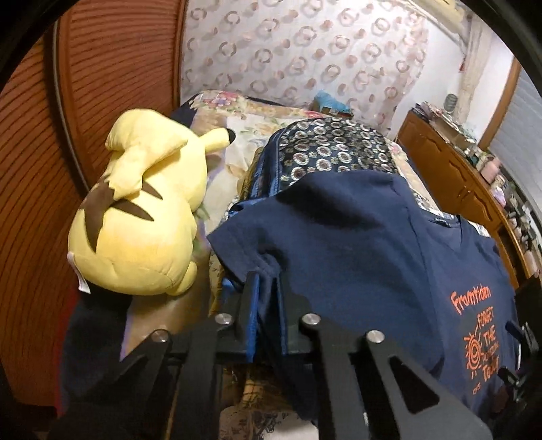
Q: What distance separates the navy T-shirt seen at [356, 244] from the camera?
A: 12.8 cm
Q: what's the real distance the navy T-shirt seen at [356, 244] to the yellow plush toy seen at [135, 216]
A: 28.0 cm
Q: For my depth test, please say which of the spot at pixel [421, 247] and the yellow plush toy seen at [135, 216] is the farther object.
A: the yellow plush toy seen at [135, 216]
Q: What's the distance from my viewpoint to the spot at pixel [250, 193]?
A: 17.4 cm
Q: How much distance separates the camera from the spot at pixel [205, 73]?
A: 143.4 cm
